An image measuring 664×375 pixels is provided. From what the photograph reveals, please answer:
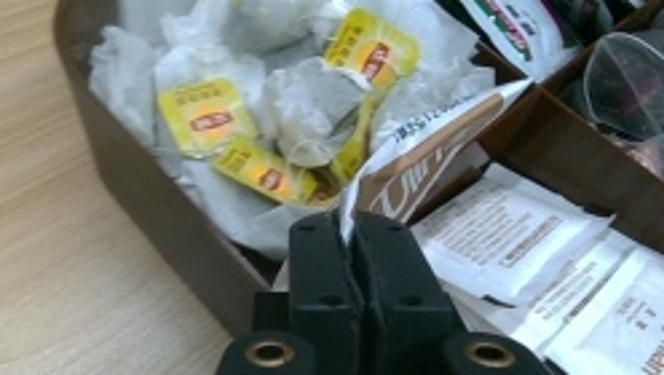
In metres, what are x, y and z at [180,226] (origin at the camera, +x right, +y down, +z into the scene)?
(-0.044, 0.011, 0.166)

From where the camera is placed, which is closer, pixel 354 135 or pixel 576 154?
pixel 354 135

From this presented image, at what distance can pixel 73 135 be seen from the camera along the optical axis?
230 mm

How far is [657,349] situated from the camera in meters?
0.176

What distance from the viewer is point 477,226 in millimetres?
206

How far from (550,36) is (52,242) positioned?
209 mm

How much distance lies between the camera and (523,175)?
0.773 ft

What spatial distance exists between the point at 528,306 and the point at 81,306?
0.148 meters

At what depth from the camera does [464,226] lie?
8.12 inches

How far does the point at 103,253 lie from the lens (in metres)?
0.204

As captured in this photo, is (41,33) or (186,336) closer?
(186,336)

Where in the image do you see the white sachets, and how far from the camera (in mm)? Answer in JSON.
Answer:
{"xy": [657, 349], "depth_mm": 176}

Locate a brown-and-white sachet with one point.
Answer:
(429, 154)

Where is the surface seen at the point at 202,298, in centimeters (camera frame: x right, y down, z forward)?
(-4.5, 3.9, 19.7)

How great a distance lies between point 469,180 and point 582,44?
0.089m

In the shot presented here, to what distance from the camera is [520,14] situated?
0.235 m

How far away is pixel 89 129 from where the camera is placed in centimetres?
19.0

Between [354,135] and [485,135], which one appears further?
[485,135]

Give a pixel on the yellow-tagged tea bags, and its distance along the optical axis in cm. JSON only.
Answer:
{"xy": [282, 95], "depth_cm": 18.1}
